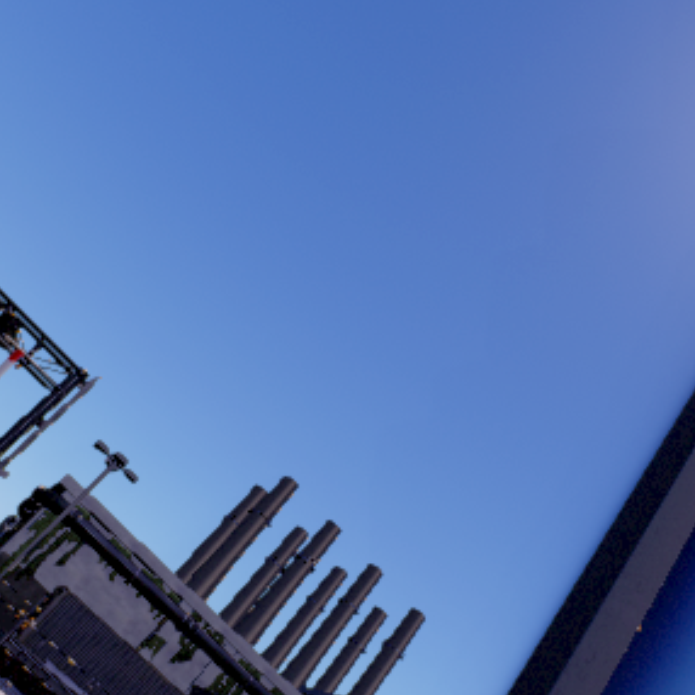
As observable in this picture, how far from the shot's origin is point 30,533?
1731 inches

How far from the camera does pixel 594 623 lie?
2.46 metres

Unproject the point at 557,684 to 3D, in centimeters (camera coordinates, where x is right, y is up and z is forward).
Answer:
(66, -106, 233)

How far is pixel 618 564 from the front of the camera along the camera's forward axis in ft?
8.54

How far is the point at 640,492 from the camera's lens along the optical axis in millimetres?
2883

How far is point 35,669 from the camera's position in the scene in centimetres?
2695

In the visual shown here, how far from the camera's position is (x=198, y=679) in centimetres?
4600

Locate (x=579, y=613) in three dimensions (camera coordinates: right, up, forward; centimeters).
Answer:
(77, -90, 253)

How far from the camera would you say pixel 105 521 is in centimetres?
4574

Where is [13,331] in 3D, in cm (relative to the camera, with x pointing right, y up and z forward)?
(-1035, 32, 2389)

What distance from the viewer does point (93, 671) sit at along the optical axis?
1099 inches

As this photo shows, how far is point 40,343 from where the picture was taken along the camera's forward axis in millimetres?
24538
